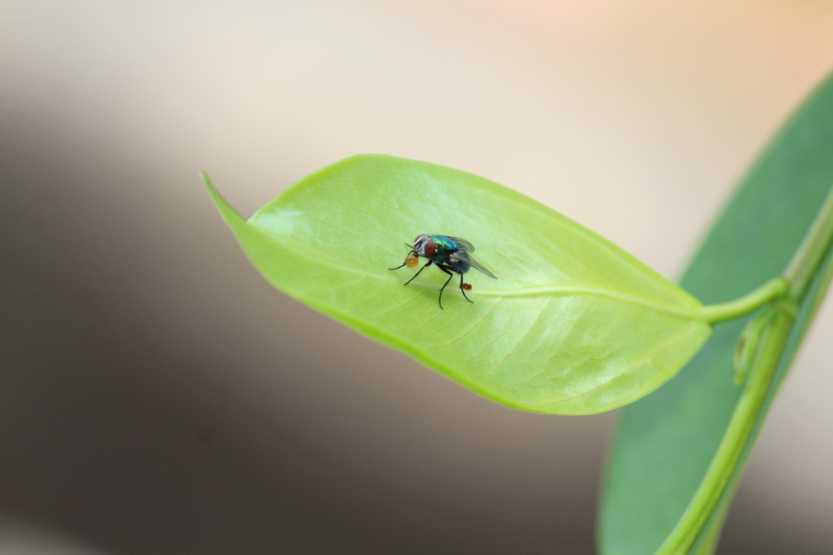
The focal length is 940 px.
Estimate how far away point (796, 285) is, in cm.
8.8
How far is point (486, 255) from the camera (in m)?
0.080
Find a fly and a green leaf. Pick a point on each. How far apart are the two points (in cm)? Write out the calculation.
Fly: at (444, 258), depth ≈ 9.0 cm
Green leaf: at (514, 318), depth ≈ 7.7 cm
Gap in the image plane ≈ 0.7 cm
Depth gap = 9.0 - 7.7 = 1.3 cm
Distance = √(gap in the image plane² + depth gap²) = √(0.7² + 1.3²) = 1.5 cm
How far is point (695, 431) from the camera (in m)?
0.117
